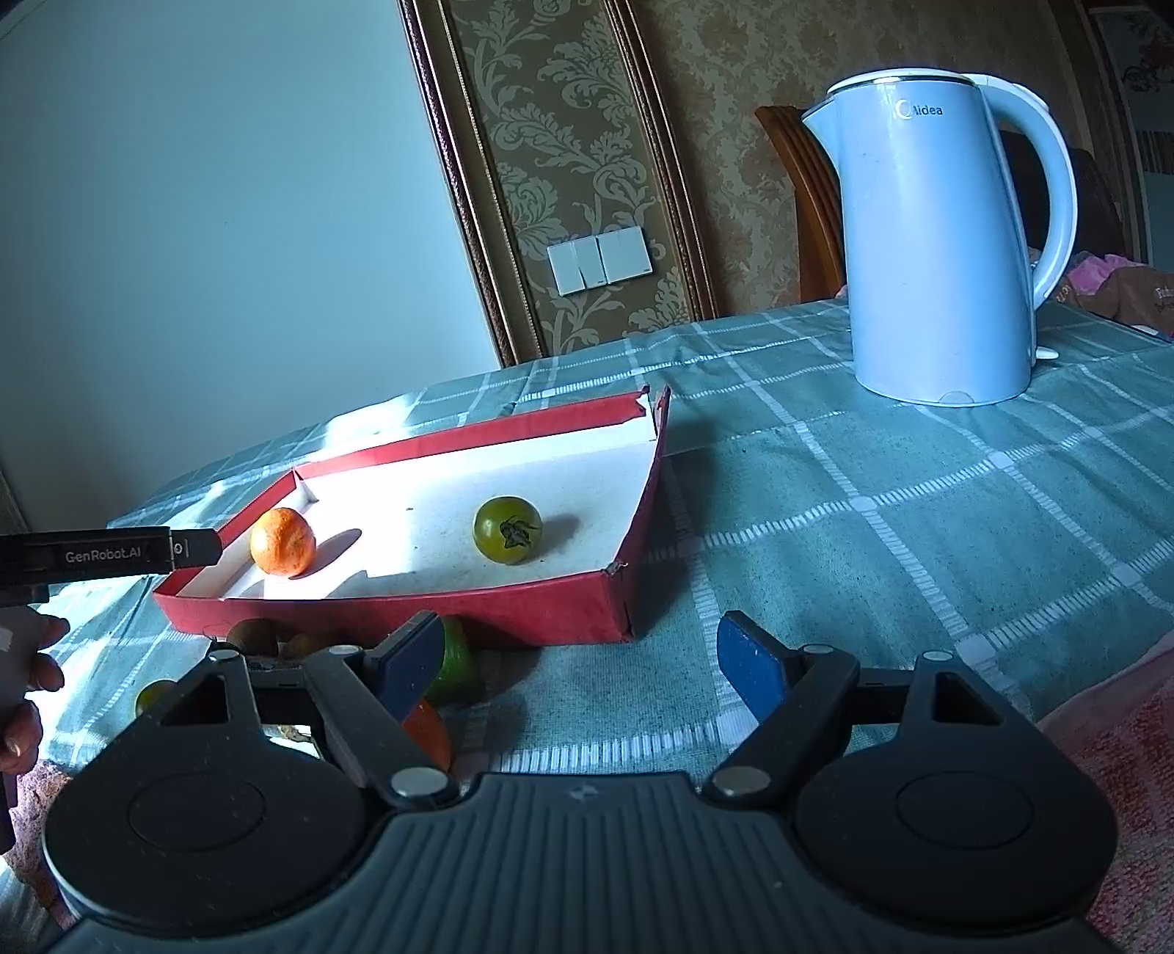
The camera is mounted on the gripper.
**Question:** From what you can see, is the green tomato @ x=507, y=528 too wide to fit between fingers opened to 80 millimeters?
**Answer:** No

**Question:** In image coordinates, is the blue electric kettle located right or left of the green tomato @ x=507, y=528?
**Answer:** Right

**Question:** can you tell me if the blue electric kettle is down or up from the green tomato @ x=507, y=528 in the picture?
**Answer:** Up

